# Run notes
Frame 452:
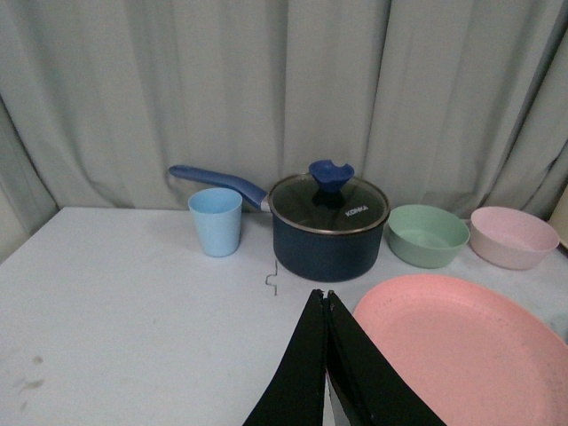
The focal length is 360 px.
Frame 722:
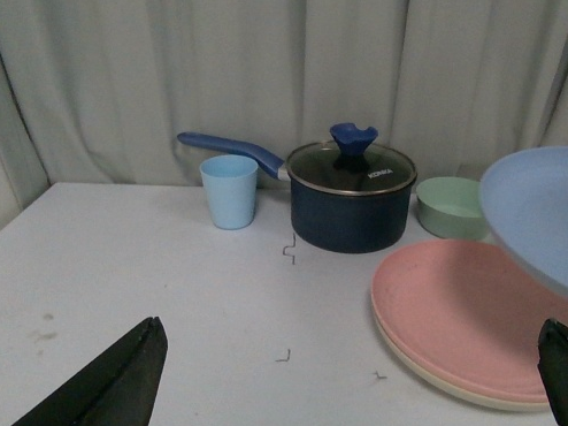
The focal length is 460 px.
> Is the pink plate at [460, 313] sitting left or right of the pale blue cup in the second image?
Right.
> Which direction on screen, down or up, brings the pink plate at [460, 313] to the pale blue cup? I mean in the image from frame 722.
Up.
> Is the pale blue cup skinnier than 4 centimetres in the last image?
No.
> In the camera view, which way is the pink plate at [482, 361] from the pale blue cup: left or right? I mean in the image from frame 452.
Right.
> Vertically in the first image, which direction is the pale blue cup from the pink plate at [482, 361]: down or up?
Up.
